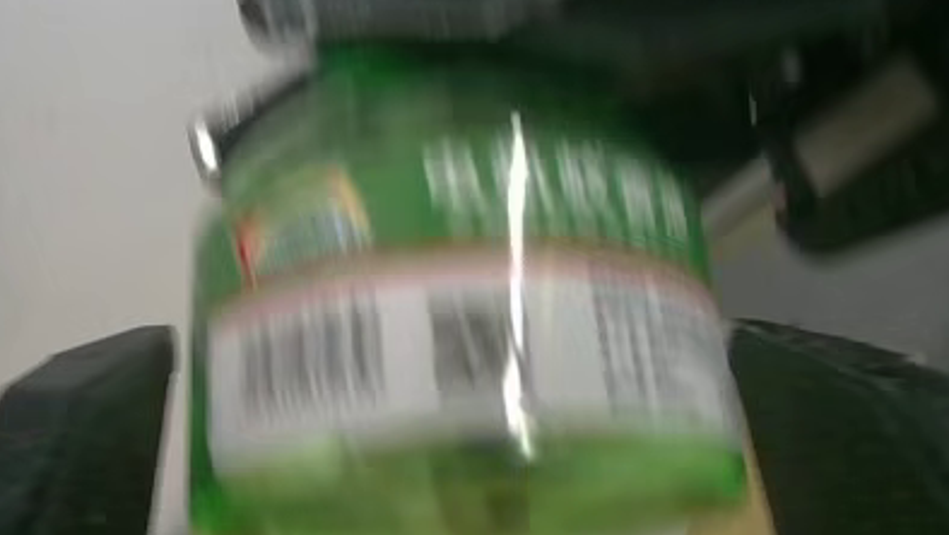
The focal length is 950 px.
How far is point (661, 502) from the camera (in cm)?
8.4
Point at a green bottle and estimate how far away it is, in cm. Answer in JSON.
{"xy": [458, 360], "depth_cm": 7.9}
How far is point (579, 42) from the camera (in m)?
0.089
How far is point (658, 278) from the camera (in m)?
0.087
